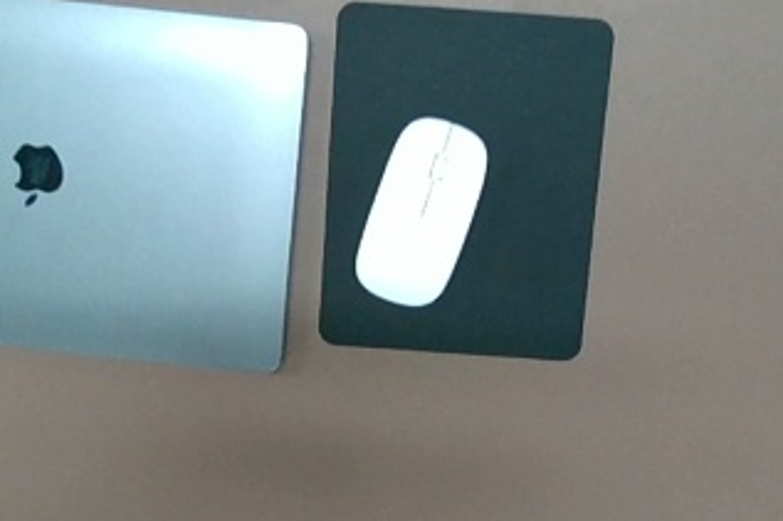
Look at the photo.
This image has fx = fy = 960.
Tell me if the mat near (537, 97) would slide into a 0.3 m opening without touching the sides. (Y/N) Y
